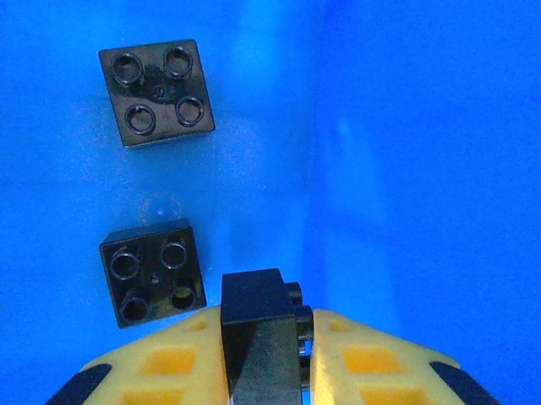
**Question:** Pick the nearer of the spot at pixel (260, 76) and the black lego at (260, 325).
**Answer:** the black lego at (260, 325)

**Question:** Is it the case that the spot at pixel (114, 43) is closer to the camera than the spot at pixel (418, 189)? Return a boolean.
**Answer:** false

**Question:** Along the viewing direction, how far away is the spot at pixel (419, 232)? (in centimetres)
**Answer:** roughly 8.6 centimetres

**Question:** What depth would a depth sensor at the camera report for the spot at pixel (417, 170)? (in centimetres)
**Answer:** roughly 8.8 centimetres

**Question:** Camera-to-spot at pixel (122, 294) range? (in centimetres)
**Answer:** roughly 11.6 centimetres

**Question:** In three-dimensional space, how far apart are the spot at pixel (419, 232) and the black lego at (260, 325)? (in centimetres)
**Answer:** roughly 4.7 centimetres

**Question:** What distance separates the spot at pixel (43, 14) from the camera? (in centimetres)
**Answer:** roughly 11.5 centimetres

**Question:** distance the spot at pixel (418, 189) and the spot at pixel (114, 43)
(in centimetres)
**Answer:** roughly 11.7 centimetres

